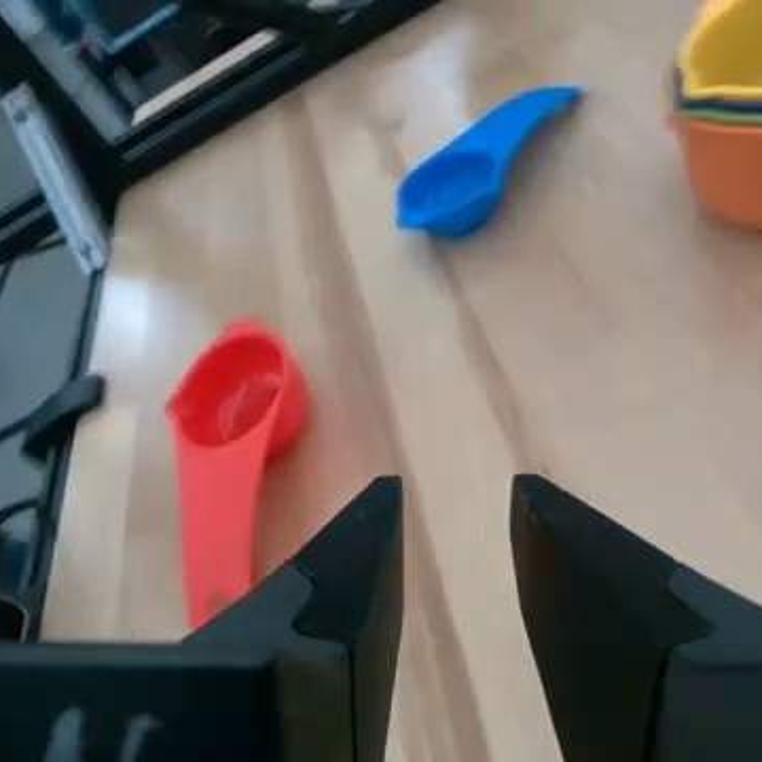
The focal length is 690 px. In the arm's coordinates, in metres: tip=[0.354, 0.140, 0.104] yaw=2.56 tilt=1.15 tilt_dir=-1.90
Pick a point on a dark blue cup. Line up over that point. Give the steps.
Dark blue cup: pixel (470, 172)
Where the gripper would land: (627, 695)
Error right in the image ≈ -0.018 m
Error up in the image ≈ 0.246 m
Image right, in the arm's axes = (cos(yaw), sin(yaw)) = (cos(2.56), sin(2.56)) = (-0.836, 0.549)
Image up, in the arm's axes = (-sin(yaw), cos(yaw)) = (-0.549, -0.836)
Move = error right × image right + error up × image up = -0.018 × (-0.836, 0.549) + 0.246 × (-0.549, -0.836) = (-0.120, -0.216) m
Target = tip + move = (0.354, 0.140) + (-0.120, -0.216) = (0.234, -0.076) m
Distance to move = √((-0.120)² + (-0.216)²) = 0.247 m
Lined up before moving (within 0.02 m)? 0.247 ≥ 0.02, so no
